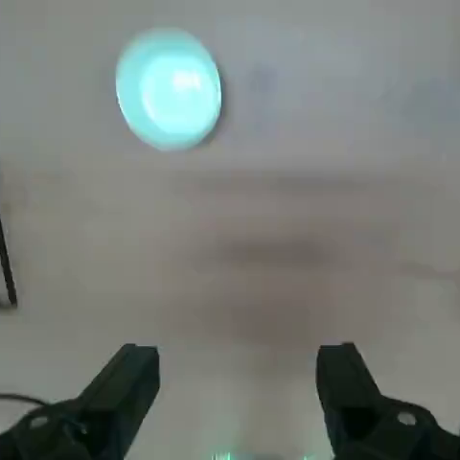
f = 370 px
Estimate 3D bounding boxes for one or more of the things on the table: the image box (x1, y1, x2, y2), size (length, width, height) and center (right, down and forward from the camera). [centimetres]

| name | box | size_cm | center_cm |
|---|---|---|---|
| light blue bowl | [116, 30, 221, 150] | [13.0, 12.0, 3.8] | [-6.9, -16.6, 45.4] |

